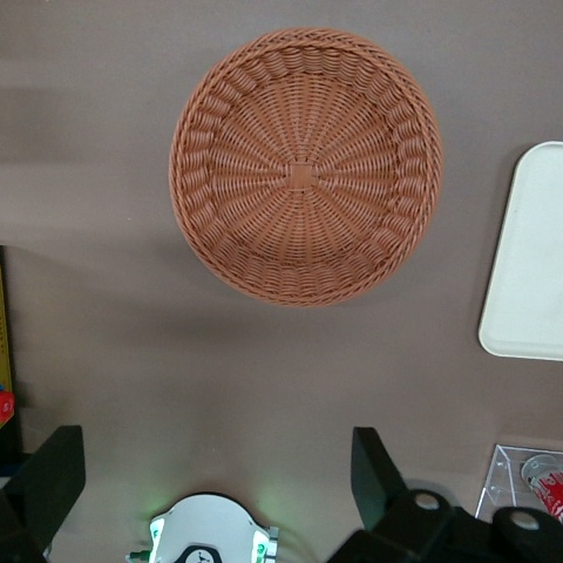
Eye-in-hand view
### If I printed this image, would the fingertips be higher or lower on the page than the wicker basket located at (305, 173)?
Lower

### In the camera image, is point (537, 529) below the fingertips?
Yes

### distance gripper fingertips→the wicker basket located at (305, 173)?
Around 41.4 centimeters

